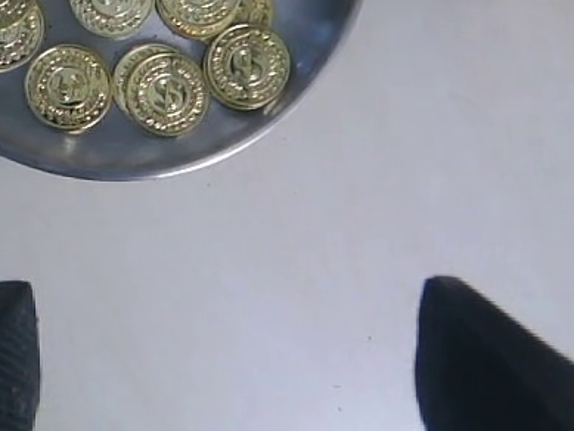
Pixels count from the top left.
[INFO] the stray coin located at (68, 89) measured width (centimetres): 3.3
